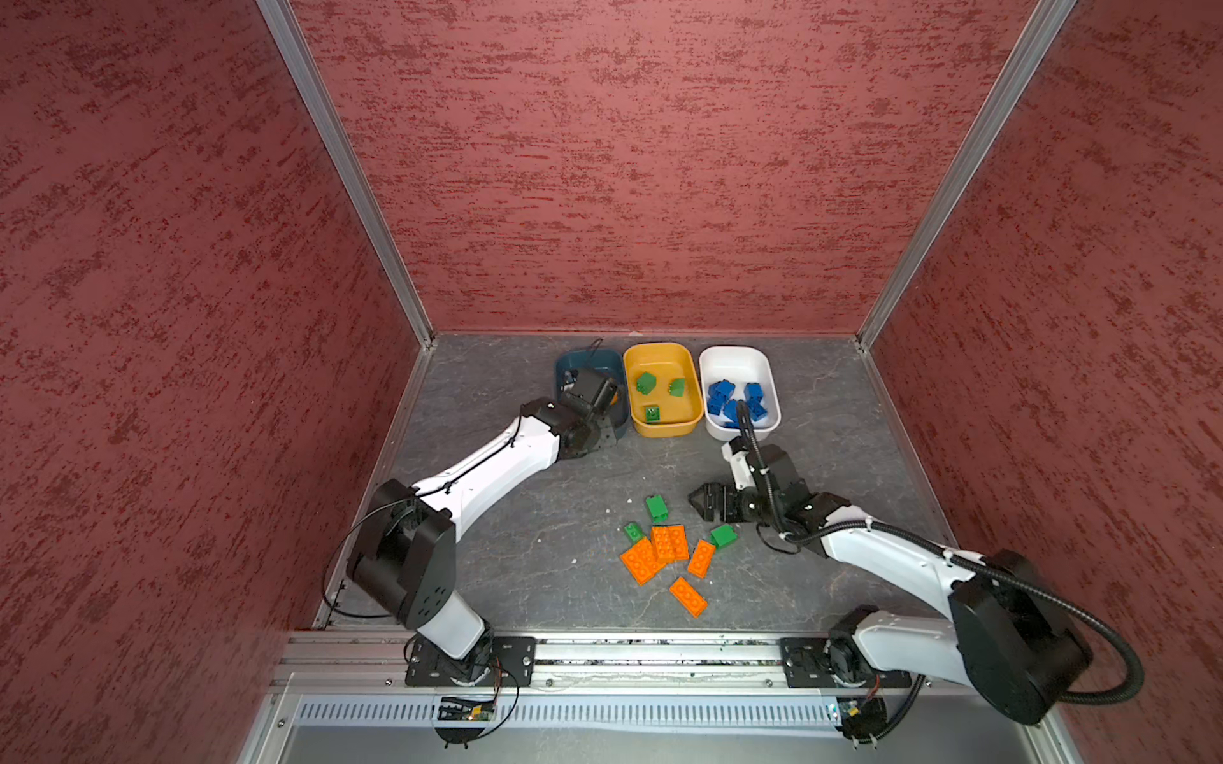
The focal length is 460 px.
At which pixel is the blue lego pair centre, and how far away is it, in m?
(718, 393), 1.049 m
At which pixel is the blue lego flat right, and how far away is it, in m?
(715, 400), 1.066 m
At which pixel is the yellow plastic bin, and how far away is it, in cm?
(664, 378), 113.3 cm
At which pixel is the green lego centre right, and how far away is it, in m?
(658, 509), 0.905 m
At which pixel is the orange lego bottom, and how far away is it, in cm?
(681, 589), 83.1 cm
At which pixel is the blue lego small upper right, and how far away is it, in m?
(753, 391), 1.089 m
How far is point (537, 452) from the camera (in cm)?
57.6
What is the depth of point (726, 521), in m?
0.773
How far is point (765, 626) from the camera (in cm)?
80.0
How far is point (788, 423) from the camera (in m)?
1.061
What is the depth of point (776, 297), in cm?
117.0
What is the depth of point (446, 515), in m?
0.452
